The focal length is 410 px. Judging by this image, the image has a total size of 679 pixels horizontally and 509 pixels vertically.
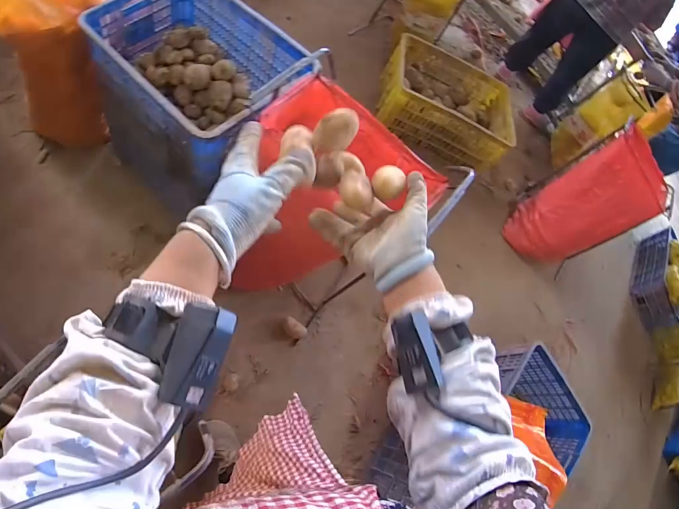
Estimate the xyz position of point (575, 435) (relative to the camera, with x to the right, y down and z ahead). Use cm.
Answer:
(93.2, 61.9, 120.8)

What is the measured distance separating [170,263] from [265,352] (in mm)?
976

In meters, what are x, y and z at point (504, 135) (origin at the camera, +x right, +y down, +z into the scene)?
(0.666, -0.452, 1.435)

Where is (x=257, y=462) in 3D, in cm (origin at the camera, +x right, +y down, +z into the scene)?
(-13.2, 38.3, 66.2)

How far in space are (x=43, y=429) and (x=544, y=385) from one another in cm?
151.5

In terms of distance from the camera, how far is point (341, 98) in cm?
72.2

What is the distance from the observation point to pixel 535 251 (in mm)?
1547

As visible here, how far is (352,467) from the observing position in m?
1.220

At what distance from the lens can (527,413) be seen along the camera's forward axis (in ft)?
3.390

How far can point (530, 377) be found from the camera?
1.316 metres

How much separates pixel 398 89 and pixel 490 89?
53.7cm

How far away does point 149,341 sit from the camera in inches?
9.57

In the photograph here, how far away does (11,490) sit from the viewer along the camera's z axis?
144 millimetres

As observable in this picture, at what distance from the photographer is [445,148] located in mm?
1556

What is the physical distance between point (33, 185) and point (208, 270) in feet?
4.099

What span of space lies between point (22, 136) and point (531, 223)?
202.4cm

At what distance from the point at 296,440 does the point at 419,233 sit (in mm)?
432

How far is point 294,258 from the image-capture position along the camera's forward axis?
4.102 feet
